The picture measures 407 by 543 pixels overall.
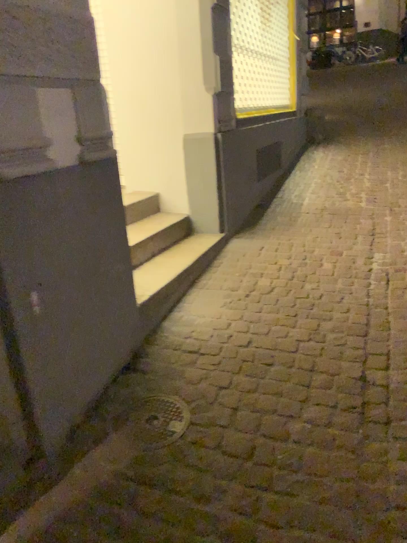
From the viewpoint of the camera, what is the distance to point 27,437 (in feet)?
5.20

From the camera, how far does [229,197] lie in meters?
3.47

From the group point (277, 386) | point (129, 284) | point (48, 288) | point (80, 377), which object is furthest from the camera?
point (129, 284)

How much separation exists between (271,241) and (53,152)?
2112mm

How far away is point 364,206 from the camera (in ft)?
13.0

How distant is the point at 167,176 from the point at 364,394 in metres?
2.32

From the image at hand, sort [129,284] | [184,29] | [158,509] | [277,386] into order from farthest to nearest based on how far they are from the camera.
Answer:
1. [184,29]
2. [129,284]
3. [277,386]
4. [158,509]

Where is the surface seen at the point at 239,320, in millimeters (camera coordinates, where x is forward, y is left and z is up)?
(2422, -200, -295)

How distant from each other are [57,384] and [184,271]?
1.28 meters

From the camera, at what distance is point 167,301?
8.39ft

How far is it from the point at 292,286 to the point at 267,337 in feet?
1.86

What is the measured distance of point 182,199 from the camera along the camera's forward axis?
11.5 feet

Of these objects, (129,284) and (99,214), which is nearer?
(99,214)

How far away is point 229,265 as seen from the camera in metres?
3.06

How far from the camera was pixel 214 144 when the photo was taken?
328 centimetres

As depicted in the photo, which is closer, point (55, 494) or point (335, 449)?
point (55, 494)

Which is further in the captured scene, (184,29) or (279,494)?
(184,29)

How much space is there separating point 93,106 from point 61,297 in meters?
0.75

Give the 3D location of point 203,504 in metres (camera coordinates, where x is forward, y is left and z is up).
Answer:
(1.42, 0.00, -0.76)

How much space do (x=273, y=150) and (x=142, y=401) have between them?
11.2ft

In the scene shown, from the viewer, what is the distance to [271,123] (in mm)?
4477

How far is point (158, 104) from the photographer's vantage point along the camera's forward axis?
340cm

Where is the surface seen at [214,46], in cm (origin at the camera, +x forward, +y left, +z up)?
(313, -8, 153)
